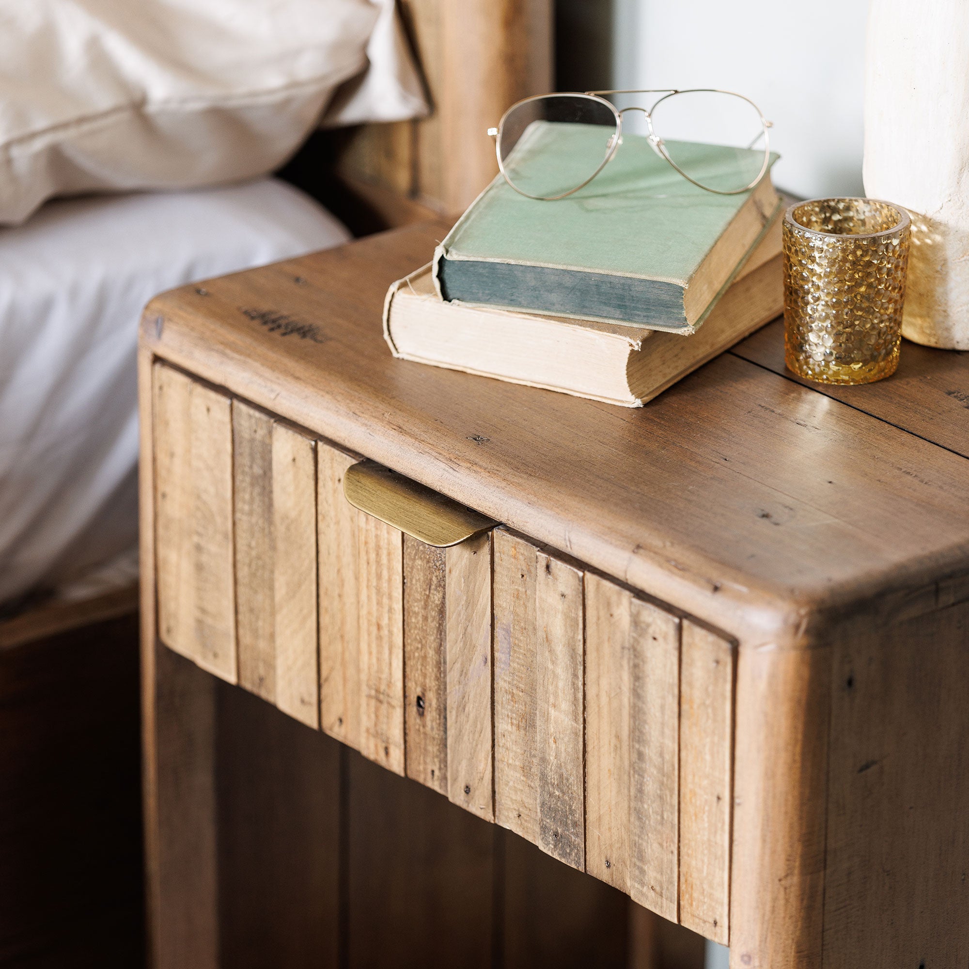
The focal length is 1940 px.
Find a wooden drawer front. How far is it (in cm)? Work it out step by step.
Location: (435, 664)
Opposite edges: (159, 475), (726, 828)
Apparent size = sqrt((726 - 159)^2 + (828 - 475)^2) = 668 px
Physical size: about 29.0 cm
Depth = focal length * physical size / apparent size = 1940 * 29.0 / 668 = 84.2 cm
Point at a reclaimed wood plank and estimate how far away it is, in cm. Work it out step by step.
Location: (705, 780)
Opposite edges: (705, 629), (705, 934)
Apparent size = 934 - 629 = 305 px
Physical size: about 11.8 cm
Depth = focal length * physical size / apparent size = 1940 * 11.8 / 305 = 75.1 cm
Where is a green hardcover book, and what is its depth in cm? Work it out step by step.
Location: (607, 237)
Opposite edges: (436, 252), (776, 217)
Apparent size = sqrt((776 - 436)^2 + (252 - 217)^2) = 342 px
Physical size: about 15.0 cm
Depth = focal length * physical size / apparent size = 1940 * 15.0 / 342 = 85.1 cm
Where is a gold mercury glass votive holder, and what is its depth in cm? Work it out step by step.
Location: (844, 288)
Opposite edges: (838, 382), (848, 198)
Apparent size = sqrt((848 - 838)^2 + (382 - 198)^2) = 184 px
Physical size: about 7.9 cm
Depth = focal length * physical size / apparent size = 1940 * 7.9 / 184 = 83.3 cm
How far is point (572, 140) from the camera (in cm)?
96.2
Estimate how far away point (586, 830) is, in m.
0.807
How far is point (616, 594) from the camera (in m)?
0.761
